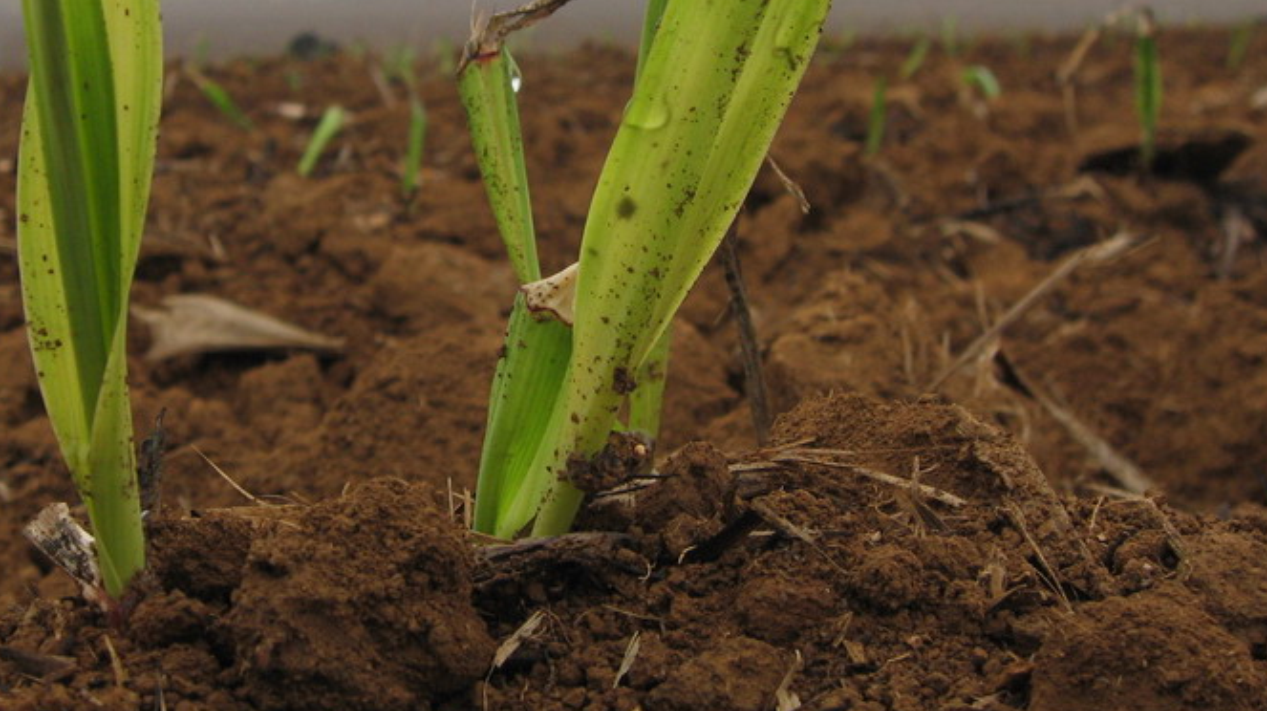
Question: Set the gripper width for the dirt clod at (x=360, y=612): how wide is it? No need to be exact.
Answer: around 0.04 metres

